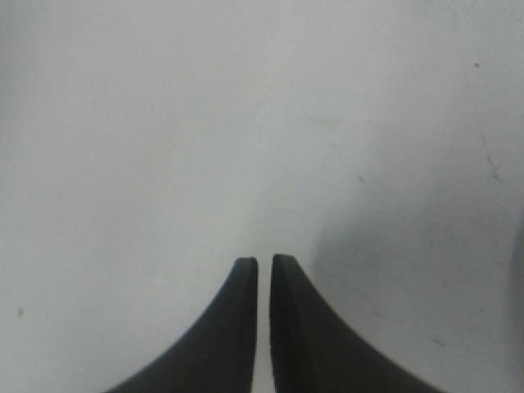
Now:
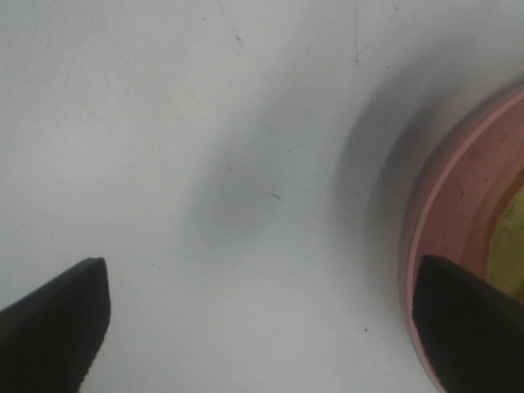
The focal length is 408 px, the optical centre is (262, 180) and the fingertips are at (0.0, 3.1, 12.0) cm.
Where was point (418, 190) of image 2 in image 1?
out of view
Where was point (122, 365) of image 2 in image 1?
out of view
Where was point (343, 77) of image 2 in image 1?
[485, 195]
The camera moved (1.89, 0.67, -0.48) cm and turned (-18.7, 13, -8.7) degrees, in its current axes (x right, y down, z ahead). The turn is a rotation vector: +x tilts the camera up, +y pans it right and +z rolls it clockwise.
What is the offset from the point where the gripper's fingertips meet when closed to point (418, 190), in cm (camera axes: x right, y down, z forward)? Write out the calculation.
Same point in image 1: out of view, so can't triangulate
Estimated depth ≈ 21.9 cm
Right of the camera = (x - centre x) * depth / focal length = (418 - 262) * 21.9 / 408 = 8.4 cm
Down from the camera = (y - centre y) * depth / focal length = (190 - 180) * 21.9 / 408 = 0.5 cm
From the fingertips = (right, down, depth) - fingertips = (8.4, 0.5, 21.9) - (0.0, 3.1, 12.0) = (8.4, -2.6, 9.9) cm
Would closing now pinch that exact spot? no
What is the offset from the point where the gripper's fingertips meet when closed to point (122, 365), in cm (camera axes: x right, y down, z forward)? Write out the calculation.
Same point in image 1: out of view, so can't triangulate
Estimated depth ≈ 22.9 cm
Right of the camera ≈ -7.7 cm
Down from the camera ≈ 10.3 cm
From the fingertips = (right, down, depth) - fingertips = (-7.7, 10.3, 22.9) - (0.0, 3.1, 12.0) = (-7.7, 7.2, 10.9) cm
Would closing now pinch that exact spot? no
